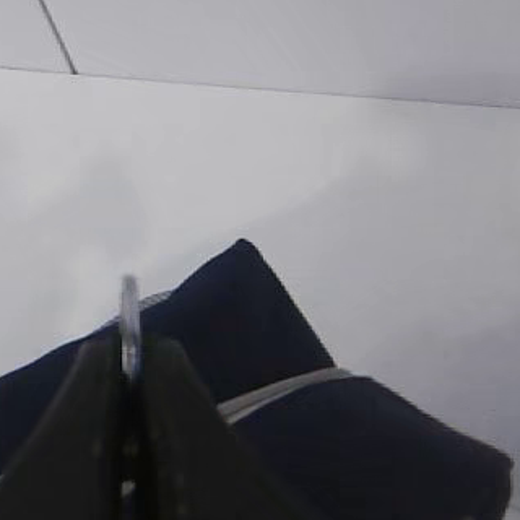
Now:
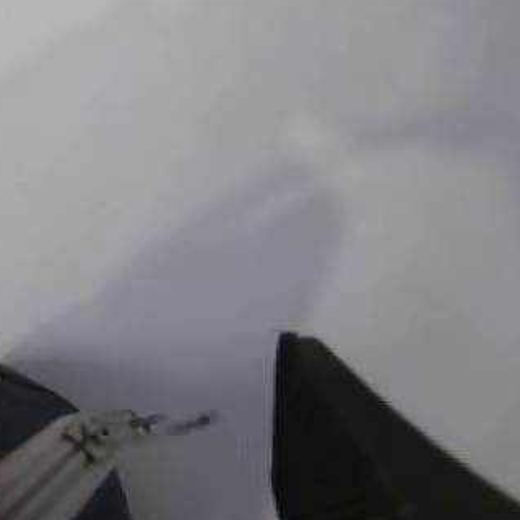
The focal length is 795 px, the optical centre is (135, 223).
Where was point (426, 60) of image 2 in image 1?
out of view
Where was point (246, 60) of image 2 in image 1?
[401, 282]
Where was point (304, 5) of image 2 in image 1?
[446, 251]
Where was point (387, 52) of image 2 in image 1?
[509, 290]
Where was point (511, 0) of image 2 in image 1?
out of view
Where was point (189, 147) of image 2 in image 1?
[357, 336]
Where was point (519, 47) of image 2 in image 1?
out of view
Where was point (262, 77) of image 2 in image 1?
[414, 294]
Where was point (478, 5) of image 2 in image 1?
out of view
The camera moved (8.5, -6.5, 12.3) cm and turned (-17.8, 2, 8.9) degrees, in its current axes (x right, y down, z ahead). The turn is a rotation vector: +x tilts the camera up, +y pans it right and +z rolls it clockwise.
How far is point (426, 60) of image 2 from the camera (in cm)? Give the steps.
In image 1: out of view, so can't triangulate
Estimated depth ≈ 30.4 cm
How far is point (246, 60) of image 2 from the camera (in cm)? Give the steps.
In image 1: (401, 282)
Lens distortion: small
Without the rotation = (401, 282) rotated by (17.8, -2, -8.9) degrees = (365, -8)
Parallax in x = 365 - 246 = 119 px
Pixels from centre = 365 - 135 = 230 px
Depth = (focal length * move right - pixels from centre * move ahead) / parallax = (795 * 8.5 - 230 * 12.3) / 119 = (6757.5 - 2829) / 119 = 3928.5 / 119 = 33.0 cm
